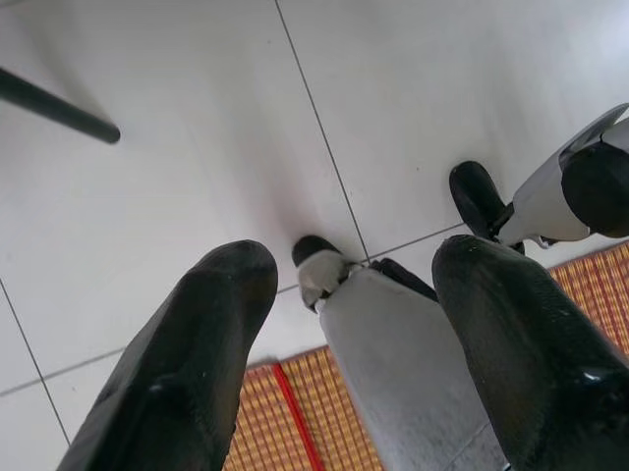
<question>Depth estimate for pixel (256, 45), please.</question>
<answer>Around 0.642 m</answer>
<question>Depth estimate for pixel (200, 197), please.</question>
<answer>Around 0.640 m</answer>
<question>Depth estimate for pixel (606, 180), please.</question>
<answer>Around 0.344 m</answer>
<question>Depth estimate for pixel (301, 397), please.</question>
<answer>Around 0.669 m</answer>
